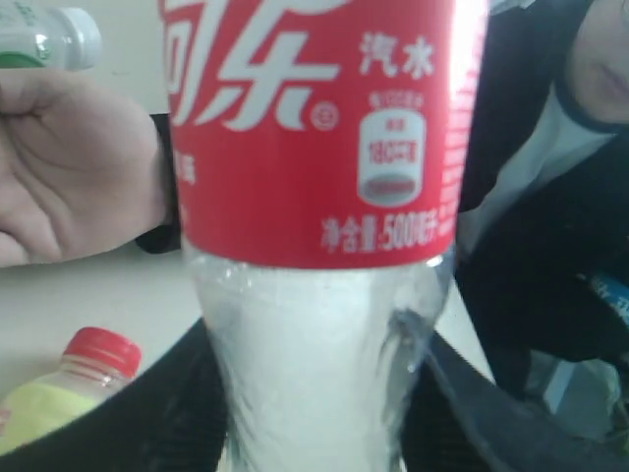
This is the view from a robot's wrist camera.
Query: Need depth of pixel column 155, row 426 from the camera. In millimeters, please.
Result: Maybe 67 millimeters.
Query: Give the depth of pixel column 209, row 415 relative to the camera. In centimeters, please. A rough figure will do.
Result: About 9 centimeters.
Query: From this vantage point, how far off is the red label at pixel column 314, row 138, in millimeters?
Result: Approximately 63 millimeters.
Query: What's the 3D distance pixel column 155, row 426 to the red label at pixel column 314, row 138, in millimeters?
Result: Around 45 millimeters.
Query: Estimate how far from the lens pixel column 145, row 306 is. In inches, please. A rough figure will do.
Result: About 13 inches from the camera.
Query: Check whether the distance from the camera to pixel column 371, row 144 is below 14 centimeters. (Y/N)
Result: Y
